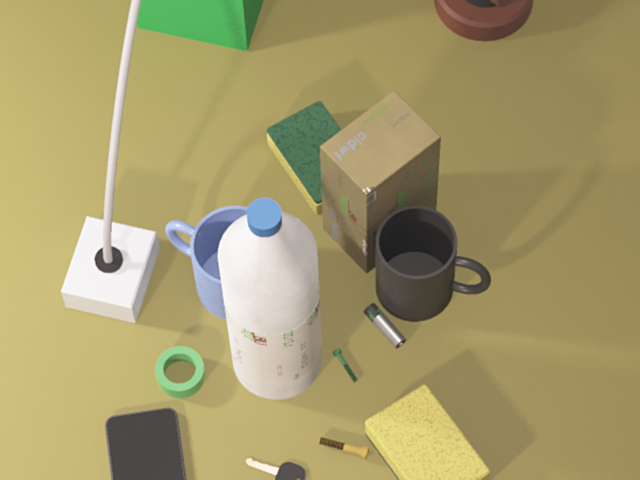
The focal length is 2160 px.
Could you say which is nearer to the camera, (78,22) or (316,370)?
(316,370)

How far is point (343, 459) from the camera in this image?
6.789ft

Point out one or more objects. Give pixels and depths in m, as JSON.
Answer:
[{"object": "box", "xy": [377, 174], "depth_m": 2.009}]

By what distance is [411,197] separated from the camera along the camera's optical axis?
6.849ft

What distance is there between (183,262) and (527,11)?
0.45m

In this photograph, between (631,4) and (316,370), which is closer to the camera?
(316,370)

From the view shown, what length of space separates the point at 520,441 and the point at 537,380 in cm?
6.6

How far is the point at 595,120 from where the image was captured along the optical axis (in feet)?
7.31

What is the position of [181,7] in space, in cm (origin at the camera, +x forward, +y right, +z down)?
(222.6, -14.3, -24.0)

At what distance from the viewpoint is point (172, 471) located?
2.06 metres

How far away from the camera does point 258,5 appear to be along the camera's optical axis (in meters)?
2.28

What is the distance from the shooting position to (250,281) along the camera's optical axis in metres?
1.88

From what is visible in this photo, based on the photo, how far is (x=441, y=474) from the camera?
79.79 inches

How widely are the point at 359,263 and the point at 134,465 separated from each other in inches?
11.93

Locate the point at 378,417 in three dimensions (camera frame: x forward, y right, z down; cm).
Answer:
(205.3, 5.6, 16.9)

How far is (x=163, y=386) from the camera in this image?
208.8 centimetres

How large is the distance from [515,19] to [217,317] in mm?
446
